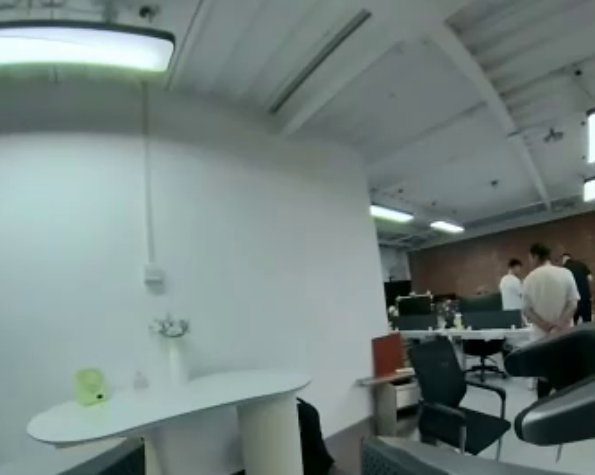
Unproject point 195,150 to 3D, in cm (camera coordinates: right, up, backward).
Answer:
(-59.6, 54.6, -158.8)

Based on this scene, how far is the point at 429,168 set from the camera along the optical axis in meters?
3.216

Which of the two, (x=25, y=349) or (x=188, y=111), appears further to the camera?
(x=188, y=111)

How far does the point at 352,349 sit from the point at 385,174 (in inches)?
84.84

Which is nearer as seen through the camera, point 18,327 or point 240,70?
point 18,327

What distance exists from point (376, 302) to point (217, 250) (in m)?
1.394

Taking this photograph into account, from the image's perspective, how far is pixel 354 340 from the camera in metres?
1.944

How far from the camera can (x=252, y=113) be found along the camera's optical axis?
6.369 ft

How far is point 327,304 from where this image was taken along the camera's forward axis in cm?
186.7

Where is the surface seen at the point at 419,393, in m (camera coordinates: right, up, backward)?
(0.925, -1.073, -1.684)

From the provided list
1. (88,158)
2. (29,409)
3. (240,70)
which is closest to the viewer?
(29,409)

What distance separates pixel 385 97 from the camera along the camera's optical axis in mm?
2080

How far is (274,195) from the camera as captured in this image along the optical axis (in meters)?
1.840

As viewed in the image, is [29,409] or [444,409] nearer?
[29,409]

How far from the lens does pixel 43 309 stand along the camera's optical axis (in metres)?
0.877

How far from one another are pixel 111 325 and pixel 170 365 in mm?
352

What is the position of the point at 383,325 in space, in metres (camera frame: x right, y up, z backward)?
(0.744, -0.719, -2.182)

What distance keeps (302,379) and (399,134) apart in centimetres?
236.2

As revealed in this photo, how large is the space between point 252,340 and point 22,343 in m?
1.212

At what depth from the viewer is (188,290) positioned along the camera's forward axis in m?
1.324

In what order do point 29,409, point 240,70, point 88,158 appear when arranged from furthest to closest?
point 240,70, point 88,158, point 29,409

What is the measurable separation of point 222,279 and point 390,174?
8.366ft

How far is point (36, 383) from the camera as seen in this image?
74.5 cm
